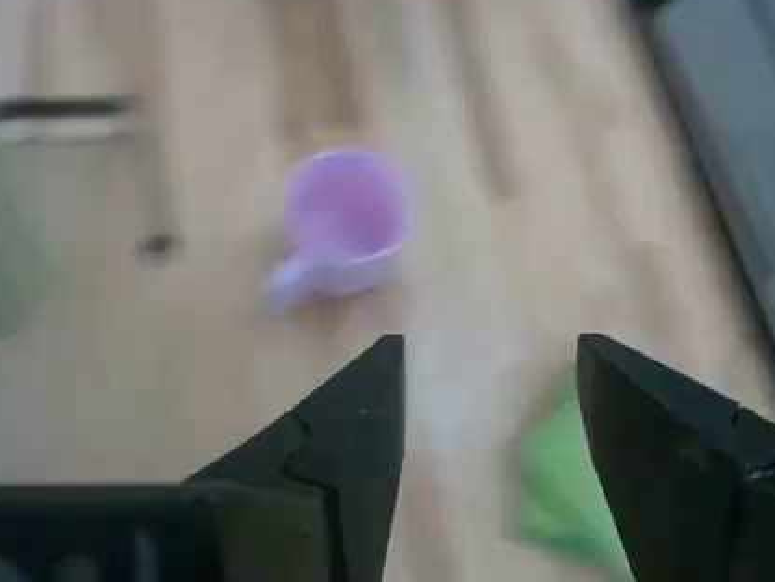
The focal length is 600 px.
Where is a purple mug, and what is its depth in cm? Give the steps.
Pixel: (347, 201)
Edges: (329, 294), (362, 148)
Span in the image = √((362 - 329)² + (294 - 148)²) = 150 px
True span ≈ 11.1 cm
Distance from the camera = focal length · true span / span in the image = 600 · 11.1 / 150 = 44.4 cm
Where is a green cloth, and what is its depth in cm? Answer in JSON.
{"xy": [566, 519], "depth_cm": 42.2}
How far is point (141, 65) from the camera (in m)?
0.519
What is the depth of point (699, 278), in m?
0.569
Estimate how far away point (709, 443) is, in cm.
6.4
